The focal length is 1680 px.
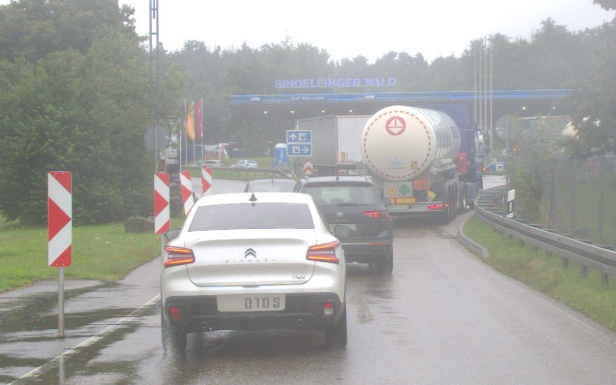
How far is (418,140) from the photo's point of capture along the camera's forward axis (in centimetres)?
4519

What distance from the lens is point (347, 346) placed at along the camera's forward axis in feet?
49.1

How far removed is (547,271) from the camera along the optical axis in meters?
27.4

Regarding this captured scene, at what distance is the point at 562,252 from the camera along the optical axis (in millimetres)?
29083

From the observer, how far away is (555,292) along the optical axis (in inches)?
936

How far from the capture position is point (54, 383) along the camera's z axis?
17582 mm

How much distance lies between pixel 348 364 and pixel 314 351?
0.32 metres

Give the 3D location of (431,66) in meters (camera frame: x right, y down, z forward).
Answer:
(3.32, -3.38, 45.19)

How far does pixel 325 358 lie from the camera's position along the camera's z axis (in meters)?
15.0

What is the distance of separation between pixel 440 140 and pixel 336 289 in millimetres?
30381

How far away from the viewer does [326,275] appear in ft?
49.4

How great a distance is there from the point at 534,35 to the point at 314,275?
963cm

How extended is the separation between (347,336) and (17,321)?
4276 millimetres

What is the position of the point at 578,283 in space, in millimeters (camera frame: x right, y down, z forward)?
(3868, 1291, 23877)

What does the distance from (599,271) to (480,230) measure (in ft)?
51.6

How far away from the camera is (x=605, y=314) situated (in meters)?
19.8

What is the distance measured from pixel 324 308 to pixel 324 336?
0.26 m

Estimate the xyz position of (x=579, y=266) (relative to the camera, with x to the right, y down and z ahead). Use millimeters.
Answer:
(4373, 1186, 26911)
